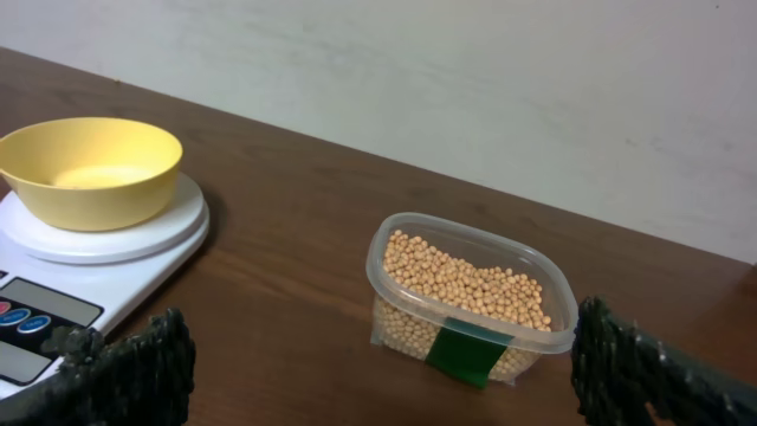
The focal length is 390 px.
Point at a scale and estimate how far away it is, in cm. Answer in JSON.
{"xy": [79, 277], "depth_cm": 26.6}
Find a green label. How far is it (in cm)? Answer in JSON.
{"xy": [464, 355], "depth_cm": 27.6}
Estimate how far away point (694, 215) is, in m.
0.578
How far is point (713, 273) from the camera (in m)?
0.513
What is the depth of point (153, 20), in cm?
56.7
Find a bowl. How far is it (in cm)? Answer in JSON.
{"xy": [90, 166], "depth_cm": 33.2}
